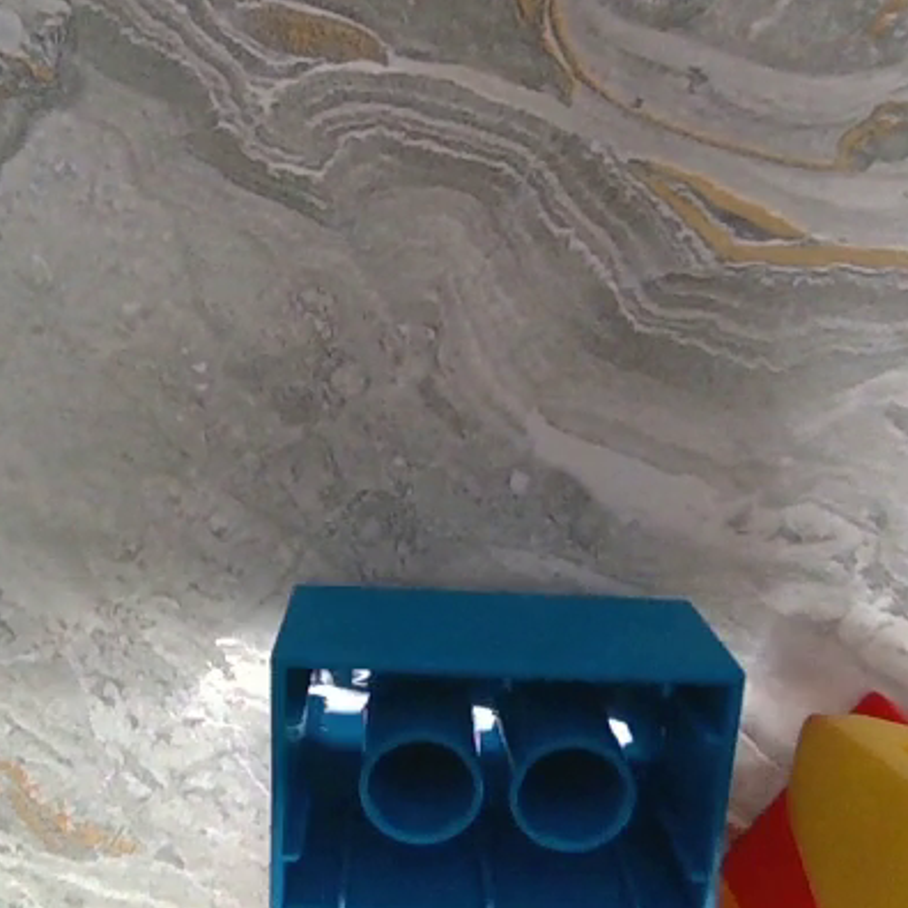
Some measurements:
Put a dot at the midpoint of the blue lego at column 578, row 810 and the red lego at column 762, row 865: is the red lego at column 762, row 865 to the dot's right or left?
right
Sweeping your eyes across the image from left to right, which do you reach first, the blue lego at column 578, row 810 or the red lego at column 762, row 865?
the blue lego
